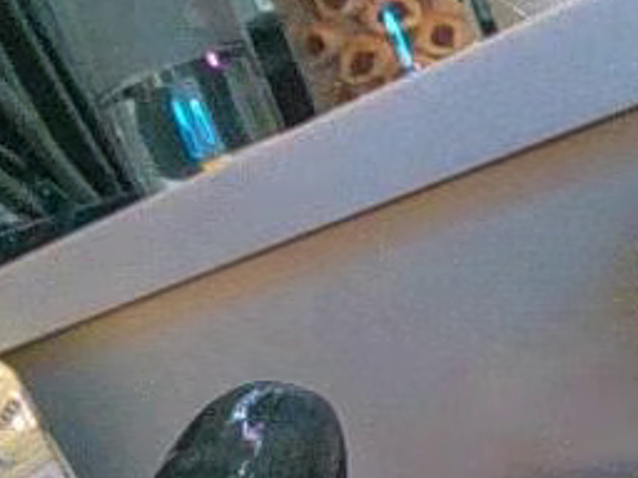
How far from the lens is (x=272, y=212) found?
39.6cm

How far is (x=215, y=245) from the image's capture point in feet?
1.365

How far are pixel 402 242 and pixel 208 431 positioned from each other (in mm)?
312

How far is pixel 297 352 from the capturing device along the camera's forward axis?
0.441 m

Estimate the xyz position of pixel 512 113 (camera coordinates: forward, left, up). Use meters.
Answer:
(0.328, -0.063, 0.040)

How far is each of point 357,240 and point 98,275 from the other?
0.123 metres

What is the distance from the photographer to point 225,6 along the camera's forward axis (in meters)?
0.574

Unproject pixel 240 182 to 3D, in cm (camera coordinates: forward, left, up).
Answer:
(40.0, 2.9, 2.1)

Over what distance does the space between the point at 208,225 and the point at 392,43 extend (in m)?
0.159

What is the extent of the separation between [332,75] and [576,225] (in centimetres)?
21.1

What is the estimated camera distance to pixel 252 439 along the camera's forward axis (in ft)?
0.278

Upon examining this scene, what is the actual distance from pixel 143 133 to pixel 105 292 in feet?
0.451

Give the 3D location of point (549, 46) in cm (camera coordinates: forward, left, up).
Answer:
(31.4, -7.1, 5.9)

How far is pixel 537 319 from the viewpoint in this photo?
0.373m

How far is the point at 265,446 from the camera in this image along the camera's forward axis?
0.084 m

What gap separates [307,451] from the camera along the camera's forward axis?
0.089 m

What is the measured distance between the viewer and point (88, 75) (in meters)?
0.587
